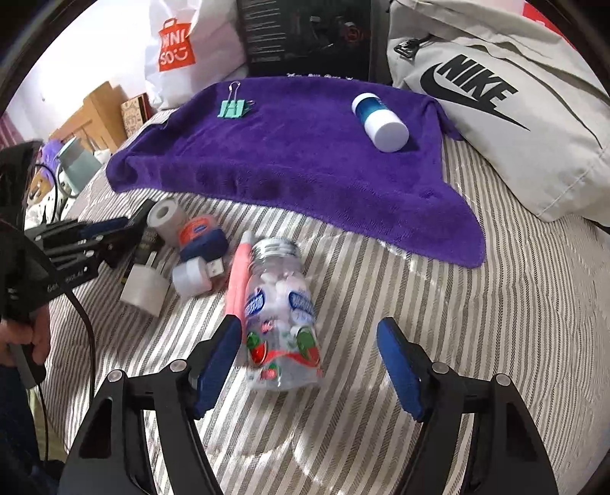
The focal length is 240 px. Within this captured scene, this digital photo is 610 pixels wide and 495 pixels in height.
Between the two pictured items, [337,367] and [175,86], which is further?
[175,86]

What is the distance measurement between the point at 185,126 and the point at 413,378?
358 mm

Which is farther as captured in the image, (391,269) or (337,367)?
(391,269)

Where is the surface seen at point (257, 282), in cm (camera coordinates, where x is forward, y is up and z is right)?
(11.8, -1.2, -2.7)

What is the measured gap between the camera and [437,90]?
0.187 m

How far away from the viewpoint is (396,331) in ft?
0.315

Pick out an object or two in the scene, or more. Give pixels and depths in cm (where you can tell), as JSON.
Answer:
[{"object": "black cable", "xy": [89, 333]}, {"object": "pink tube", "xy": [238, 281], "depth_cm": 13.4}, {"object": "clear mint bottle", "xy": [280, 307]}]

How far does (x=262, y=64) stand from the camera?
0.290m

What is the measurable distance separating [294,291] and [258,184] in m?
0.089

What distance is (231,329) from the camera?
97mm

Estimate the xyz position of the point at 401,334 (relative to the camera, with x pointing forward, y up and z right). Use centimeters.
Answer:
(9.4, -3.3, 4.1)

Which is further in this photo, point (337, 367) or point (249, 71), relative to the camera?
point (249, 71)

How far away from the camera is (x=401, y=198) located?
126mm

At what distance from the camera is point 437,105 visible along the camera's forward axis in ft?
0.641

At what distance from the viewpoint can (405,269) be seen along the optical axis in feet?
0.474

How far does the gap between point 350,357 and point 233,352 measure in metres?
0.063

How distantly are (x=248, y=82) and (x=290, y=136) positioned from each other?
16.0cm

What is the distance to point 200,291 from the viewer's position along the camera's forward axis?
0.139 m
